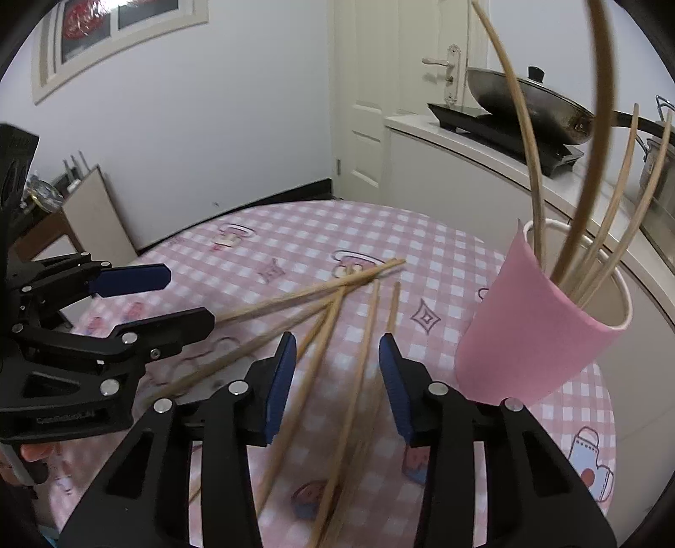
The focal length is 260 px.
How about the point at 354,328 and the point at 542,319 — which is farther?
the point at 354,328

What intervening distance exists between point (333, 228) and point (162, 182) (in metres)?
1.356

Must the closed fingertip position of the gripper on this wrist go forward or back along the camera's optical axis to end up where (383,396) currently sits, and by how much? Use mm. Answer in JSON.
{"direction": "forward", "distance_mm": 25}

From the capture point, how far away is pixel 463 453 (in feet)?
0.157

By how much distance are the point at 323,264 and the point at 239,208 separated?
1.457 m

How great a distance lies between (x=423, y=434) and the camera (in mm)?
61

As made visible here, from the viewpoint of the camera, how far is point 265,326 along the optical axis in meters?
0.196

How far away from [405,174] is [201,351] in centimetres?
47.2

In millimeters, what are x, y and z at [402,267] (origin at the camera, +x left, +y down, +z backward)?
(-62, -7, -239)

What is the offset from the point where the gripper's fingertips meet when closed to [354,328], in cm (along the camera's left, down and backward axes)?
(-1.2, 0.4, -6.4)

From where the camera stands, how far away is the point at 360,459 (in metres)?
0.125

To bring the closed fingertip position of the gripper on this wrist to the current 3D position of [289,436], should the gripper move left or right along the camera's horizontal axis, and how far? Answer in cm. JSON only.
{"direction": "left", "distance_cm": 3.0}

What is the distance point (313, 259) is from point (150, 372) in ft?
0.595

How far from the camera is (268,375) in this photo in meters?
0.086

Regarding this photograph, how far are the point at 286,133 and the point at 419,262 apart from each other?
56.31 inches

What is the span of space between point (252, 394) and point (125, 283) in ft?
0.391

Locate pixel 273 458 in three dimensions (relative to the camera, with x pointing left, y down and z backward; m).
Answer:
(0.038, 0.110, -0.124)

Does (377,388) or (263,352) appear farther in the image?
(263,352)

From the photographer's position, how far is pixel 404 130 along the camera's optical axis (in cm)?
43.2

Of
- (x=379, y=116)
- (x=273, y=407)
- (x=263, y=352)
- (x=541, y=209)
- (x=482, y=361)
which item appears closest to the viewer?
(x=273, y=407)

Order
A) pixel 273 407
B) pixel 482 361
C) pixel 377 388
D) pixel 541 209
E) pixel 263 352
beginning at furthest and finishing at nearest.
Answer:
1. pixel 263 352
2. pixel 377 388
3. pixel 482 361
4. pixel 541 209
5. pixel 273 407

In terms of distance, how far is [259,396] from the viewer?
0.076 meters

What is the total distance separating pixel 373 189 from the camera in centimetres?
139.5

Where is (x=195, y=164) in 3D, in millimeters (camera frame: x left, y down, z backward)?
(776, -607, -1189)

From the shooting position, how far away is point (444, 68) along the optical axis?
666 millimetres

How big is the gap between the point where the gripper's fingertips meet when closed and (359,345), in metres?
0.058

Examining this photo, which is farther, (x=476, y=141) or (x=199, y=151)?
(x=199, y=151)
